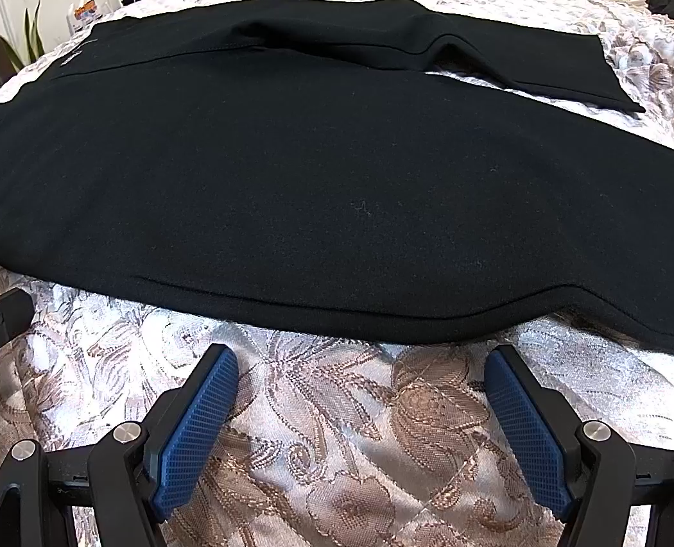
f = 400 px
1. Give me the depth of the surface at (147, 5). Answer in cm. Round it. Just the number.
47
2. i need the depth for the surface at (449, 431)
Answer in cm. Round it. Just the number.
11
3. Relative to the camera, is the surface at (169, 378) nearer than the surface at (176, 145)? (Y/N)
Y
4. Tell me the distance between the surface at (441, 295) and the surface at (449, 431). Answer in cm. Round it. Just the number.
4
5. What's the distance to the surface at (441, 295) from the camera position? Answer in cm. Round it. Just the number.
13
